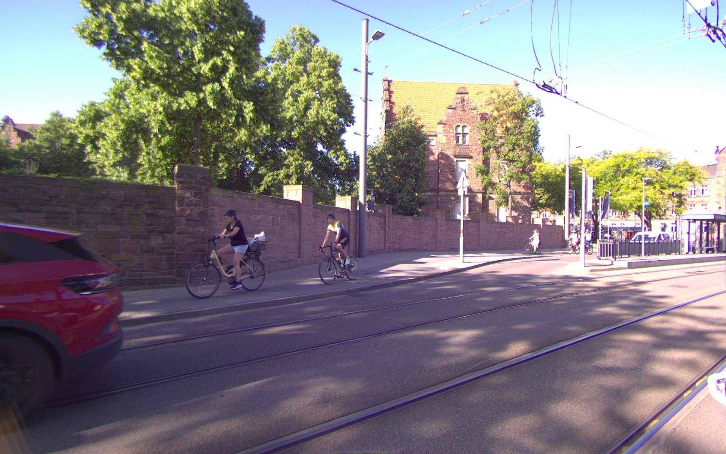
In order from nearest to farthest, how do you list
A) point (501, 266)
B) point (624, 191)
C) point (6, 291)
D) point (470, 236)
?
point (6, 291) → point (501, 266) → point (470, 236) → point (624, 191)

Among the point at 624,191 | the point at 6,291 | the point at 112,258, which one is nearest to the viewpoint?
the point at 6,291

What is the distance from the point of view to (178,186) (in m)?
8.72

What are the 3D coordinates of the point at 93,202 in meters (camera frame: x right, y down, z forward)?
(-5.84, -0.56, 7.97)

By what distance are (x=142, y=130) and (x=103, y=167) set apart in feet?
14.5

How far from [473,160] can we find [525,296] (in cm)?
3710

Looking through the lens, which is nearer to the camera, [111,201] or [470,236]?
[111,201]

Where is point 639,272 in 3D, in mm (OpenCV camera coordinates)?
(10545, 1570, 14333)

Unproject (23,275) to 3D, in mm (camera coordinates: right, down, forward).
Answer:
(-2694, 349, 2928)

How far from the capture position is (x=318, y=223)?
563 inches

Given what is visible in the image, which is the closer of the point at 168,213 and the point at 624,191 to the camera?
the point at 168,213

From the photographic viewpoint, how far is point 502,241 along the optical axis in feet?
97.9

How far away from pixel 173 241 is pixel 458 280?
25.1ft

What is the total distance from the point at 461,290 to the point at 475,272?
3.87m

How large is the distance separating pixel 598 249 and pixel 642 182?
138ft

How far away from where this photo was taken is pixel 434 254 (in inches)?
751

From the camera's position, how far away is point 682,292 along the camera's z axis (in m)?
9.65

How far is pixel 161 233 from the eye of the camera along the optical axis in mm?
8642

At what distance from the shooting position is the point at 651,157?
4990 centimetres

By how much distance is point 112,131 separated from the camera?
14.3 meters

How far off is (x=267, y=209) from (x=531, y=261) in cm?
1288

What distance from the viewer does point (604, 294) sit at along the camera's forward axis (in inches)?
359

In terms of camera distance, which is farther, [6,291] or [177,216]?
[177,216]
